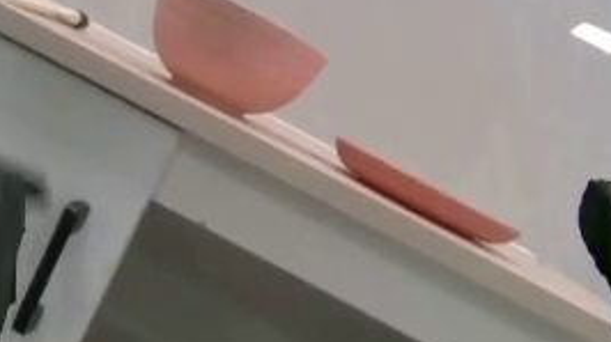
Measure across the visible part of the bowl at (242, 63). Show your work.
Real span: about 12.5 cm
Opposite edges: (155, 20), (301, 93)
Apparent span = sqrt((301 - 155)^2 + (93 - 20)^2) = 163 px
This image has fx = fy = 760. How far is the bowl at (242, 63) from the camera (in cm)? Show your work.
Depth = focal length * real span / apparent span = 760 * 12.5 / 163 = 58.3 cm
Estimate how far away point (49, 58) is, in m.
0.517
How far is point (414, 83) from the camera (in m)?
1.074
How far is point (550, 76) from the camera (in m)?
1.051
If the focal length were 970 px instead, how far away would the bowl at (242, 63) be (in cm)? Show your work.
Depth = focal length * real span / apparent span = 970 * 12.5 / 163 = 74.4 cm
